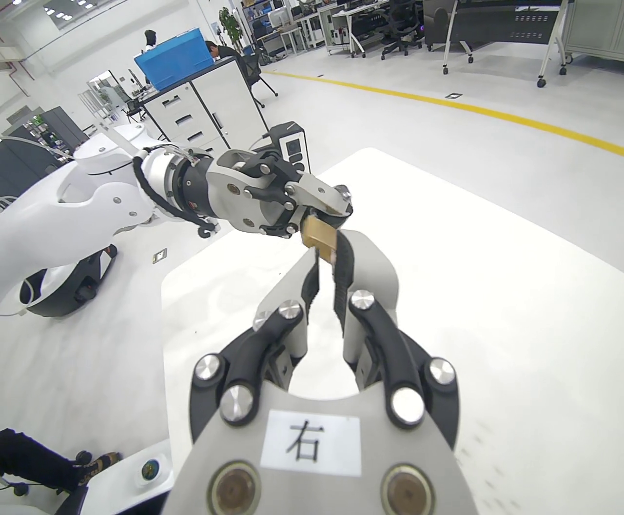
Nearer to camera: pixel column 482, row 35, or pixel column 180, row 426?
Pixel column 180, row 426
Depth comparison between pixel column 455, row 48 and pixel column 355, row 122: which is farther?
Pixel column 455, row 48
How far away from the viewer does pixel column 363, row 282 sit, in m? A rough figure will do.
0.1 m
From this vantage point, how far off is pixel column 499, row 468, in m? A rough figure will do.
0.2 m
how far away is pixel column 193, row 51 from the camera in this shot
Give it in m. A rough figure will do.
1.6 m
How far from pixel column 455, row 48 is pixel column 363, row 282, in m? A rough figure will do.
4.5 m
